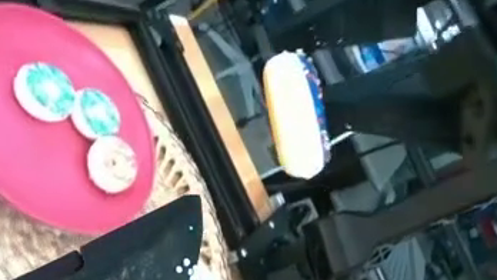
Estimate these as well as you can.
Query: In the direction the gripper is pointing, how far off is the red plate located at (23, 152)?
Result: 8.6in
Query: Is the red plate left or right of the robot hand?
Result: Left
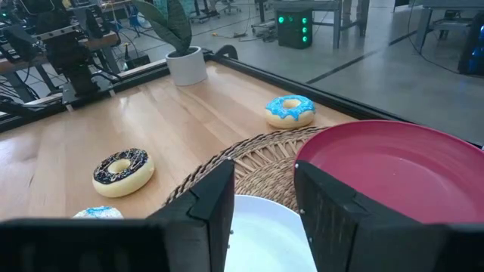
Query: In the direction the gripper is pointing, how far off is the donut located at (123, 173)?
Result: 7.6in
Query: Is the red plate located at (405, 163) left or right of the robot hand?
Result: Right
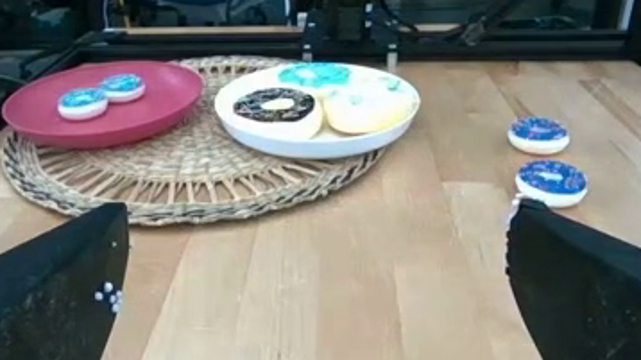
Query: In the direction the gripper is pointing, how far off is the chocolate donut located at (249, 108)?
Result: 16.2in
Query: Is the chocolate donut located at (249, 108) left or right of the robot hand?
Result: Left
